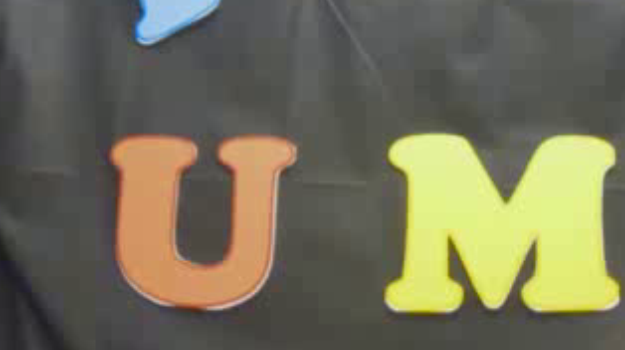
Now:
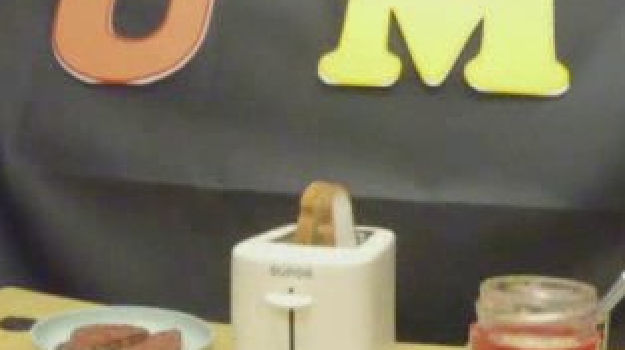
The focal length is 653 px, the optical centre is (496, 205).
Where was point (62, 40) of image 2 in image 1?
[129, 262]
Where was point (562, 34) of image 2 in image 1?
[610, 247]
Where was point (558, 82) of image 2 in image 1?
[609, 296]
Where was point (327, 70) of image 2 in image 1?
[393, 299]
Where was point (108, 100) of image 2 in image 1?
[185, 324]
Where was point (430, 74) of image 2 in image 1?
[491, 298]
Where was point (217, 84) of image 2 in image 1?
[288, 307]
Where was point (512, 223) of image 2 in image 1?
out of view
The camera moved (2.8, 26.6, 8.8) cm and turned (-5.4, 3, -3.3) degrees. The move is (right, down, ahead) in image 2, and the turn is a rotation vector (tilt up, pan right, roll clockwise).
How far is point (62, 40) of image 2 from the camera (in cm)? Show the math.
Match in image 1: (129, 262)
Lens distortion: too large to triangulate
Depth by eye ≈ 82.7 cm
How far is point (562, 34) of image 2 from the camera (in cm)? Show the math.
Match in image 1: (610, 247)
Lens distortion: too large to triangulate
Depth by eye ≈ 89.4 cm
